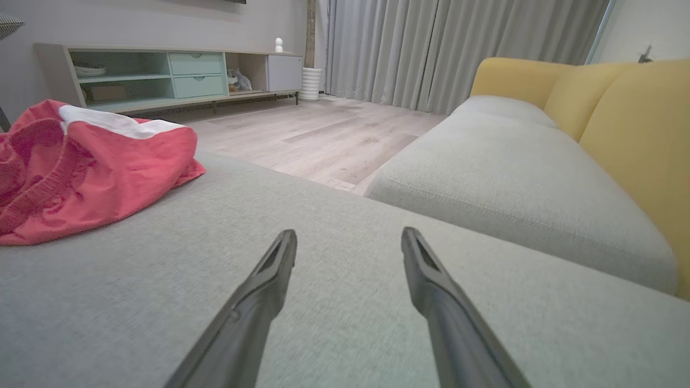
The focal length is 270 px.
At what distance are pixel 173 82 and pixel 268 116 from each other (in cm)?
78.9

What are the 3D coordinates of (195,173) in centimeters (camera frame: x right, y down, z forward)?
(-22.0, -6.2, 38.8)

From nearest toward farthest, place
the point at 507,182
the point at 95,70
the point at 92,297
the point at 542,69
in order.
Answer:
1. the point at 92,297
2. the point at 507,182
3. the point at 95,70
4. the point at 542,69

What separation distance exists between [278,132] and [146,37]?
1.15 m

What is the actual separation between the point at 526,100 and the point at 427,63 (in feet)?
4.63

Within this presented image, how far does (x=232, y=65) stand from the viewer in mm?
2451

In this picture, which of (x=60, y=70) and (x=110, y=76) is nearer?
(x=60, y=70)

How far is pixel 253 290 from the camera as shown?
0.259 ft

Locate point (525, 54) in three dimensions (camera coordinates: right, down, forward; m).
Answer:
(1.907, -1.708, 2.734)

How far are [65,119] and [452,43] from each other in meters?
3.62

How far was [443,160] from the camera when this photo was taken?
602 millimetres

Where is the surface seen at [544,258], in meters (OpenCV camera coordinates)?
(0.227, 0.049, 0.297)

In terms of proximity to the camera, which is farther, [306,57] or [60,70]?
[306,57]

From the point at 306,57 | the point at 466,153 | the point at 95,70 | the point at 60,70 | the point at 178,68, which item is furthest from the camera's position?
the point at 306,57

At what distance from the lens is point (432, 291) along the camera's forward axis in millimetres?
77

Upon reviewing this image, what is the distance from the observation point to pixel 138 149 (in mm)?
328

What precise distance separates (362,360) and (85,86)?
7.628ft

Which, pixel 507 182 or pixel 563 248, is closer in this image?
pixel 563 248

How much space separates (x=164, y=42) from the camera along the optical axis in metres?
1.95

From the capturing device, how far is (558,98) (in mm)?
1733

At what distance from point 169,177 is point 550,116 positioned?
2.23 meters

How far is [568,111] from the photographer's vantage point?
1409 mm

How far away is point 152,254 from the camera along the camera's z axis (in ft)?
0.76
